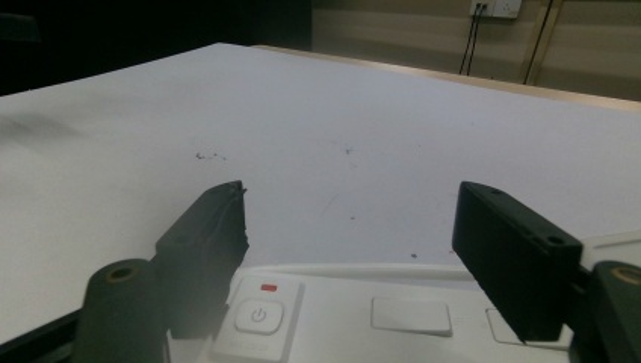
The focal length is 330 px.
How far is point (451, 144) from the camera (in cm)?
28.5
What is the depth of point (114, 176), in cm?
26.8
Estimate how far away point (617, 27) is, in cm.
107.9
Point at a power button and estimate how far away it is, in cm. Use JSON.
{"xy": [259, 313], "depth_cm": 12.8}
